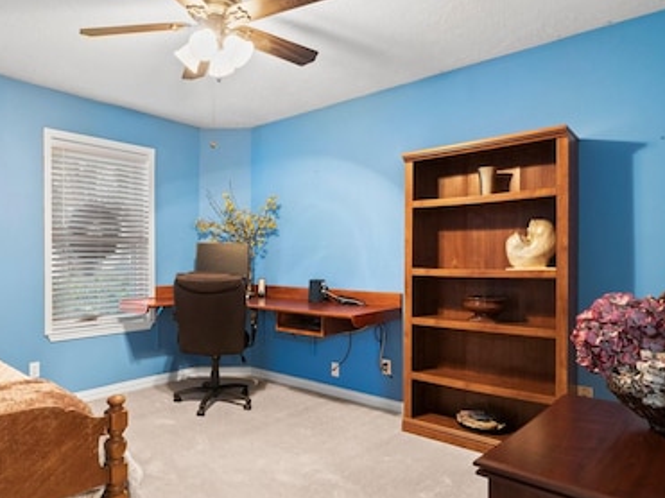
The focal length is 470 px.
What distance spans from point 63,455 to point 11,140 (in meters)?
2.62

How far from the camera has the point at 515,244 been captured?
116 inches

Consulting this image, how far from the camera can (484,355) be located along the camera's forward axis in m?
3.24

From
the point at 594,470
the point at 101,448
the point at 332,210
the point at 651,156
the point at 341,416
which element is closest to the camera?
the point at 594,470

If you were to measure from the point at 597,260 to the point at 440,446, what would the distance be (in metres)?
1.40

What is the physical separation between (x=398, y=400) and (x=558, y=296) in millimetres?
1424

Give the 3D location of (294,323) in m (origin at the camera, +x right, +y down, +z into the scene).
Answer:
(-0.33, 0.59, 3.72)

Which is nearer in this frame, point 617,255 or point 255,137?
point 617,255

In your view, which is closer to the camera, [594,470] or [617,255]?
[594,470]

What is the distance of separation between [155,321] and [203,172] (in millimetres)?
1507

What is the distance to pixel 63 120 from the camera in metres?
3.34

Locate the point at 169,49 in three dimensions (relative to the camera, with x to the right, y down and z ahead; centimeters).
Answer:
(-102, -122, 280)

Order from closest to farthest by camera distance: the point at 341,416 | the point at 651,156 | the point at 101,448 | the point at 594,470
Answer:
1. the point at 594,470
2. the point at 101,448
3. the point at 651,156
4. the point at 341,416

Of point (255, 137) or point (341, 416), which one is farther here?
point (255, 137)

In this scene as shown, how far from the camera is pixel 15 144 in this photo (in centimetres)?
304

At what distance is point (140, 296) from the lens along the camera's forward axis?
390 centimetres

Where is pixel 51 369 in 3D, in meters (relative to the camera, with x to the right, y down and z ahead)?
(-2.11, 0.91, 3.18)

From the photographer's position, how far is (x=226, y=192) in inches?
176

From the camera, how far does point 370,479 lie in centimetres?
246

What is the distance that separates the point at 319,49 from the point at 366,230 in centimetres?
142

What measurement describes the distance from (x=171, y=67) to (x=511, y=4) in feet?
6.60

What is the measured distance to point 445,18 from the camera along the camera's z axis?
8.90 feet

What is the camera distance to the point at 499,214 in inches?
126
